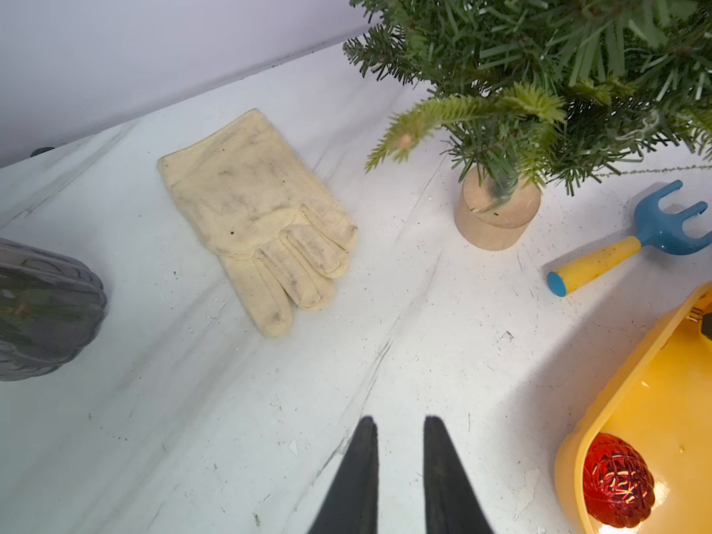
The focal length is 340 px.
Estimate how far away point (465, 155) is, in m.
0.177
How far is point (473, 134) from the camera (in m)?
0.165
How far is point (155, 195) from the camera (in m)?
0.382
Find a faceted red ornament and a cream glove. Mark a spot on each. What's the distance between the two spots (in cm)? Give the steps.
Faceted red ornament: pixel (616, 477), depth ≈ 24.8 cm
Cream glove: pixel (263, 215), depth ≈ 36.6 cm
Gap across the image ≈ 36.1 cm
Depth gap = 36.6 − 24.8 = 11.8 cm
Distance = √(gap across the image² + depth gap²) = √(36.1² + 11.8²) = 38.0 cm
